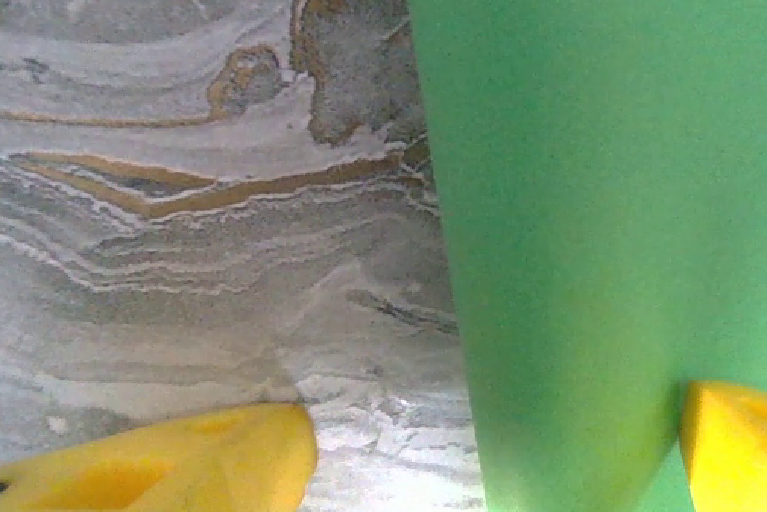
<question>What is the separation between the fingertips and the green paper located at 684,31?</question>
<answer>6.4 centimeters</answer>
